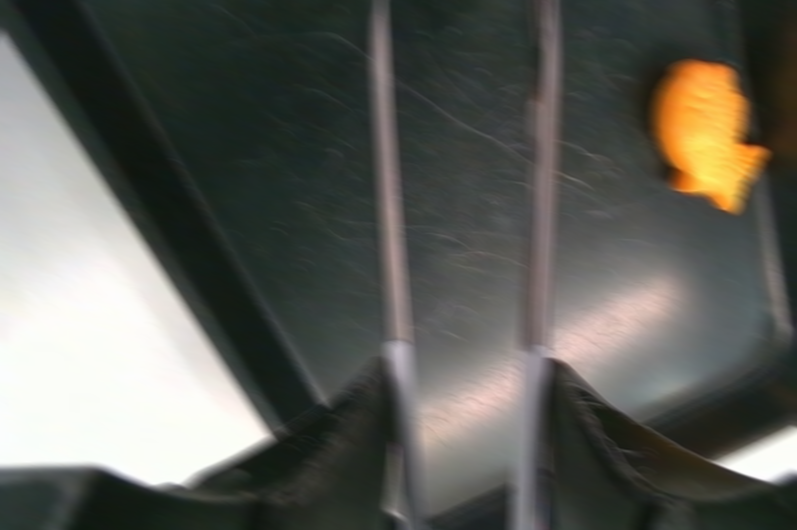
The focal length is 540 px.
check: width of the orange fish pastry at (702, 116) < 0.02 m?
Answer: No
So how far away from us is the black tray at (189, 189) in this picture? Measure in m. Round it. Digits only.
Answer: 0.19
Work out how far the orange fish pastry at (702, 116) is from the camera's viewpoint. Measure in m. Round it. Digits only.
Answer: 0.20
